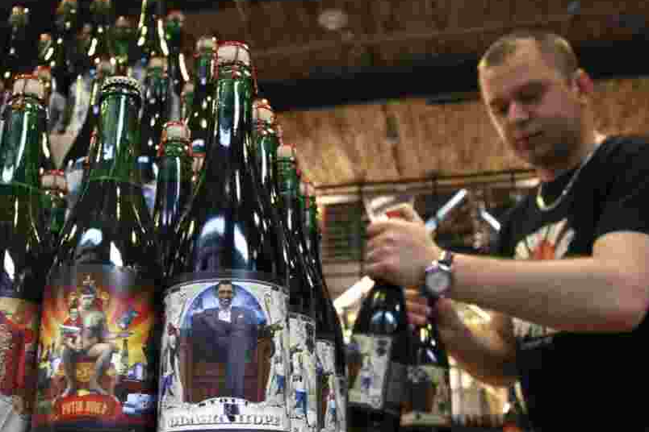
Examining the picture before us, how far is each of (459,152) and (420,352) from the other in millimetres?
3887

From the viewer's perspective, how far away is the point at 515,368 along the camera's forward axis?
1662 mm

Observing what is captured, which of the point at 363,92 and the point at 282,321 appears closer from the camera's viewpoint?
the point at 282,321

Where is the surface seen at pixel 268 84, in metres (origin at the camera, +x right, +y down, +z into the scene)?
(-0.30, -0.70, 3.68)

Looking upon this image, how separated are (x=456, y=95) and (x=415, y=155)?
215cm

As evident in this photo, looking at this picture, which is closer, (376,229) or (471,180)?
(376,229)

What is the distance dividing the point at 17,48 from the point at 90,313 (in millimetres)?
901

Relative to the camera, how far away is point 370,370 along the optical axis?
103 cm

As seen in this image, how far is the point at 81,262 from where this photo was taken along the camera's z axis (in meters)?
0.62

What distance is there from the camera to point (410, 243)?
123cm

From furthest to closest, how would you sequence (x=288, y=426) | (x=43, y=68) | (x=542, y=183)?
(x=542, y=183) > (x=43, y=68) > (x=288, y=426)

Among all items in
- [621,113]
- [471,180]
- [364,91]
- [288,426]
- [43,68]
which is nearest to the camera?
[288,426]

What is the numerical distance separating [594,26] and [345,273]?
3162mm

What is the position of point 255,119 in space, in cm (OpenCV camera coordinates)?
(-8, -10, 76)

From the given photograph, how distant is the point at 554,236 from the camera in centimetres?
144

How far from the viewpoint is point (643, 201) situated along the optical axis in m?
1.26

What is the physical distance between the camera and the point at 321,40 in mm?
3956

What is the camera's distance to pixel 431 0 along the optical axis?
140 inches

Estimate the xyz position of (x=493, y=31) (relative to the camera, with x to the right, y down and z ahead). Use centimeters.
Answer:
(92, -100, 380)

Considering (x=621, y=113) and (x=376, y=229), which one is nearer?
(x=376, y=229)

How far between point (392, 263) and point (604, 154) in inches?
20.5

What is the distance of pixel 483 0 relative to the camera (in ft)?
11.7

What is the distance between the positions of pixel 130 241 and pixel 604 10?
143 inches
